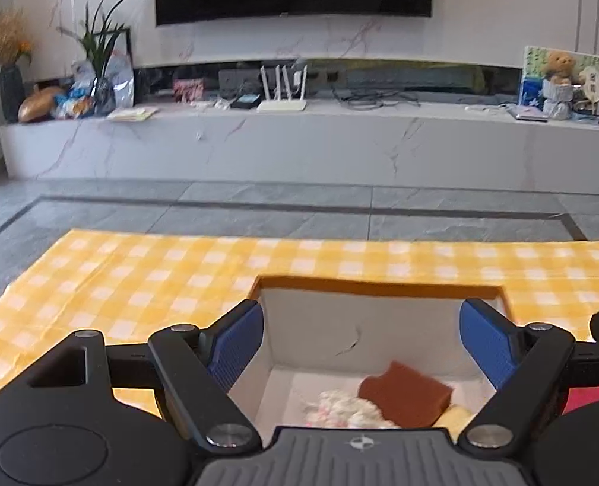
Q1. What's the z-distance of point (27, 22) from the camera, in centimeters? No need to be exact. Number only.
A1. 195

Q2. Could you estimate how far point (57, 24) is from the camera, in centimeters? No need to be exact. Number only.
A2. 193

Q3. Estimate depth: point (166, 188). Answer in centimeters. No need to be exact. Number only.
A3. 190

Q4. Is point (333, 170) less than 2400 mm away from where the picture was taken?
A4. Yes

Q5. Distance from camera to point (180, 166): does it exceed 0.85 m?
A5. Yes

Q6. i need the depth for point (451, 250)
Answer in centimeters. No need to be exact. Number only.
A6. 60

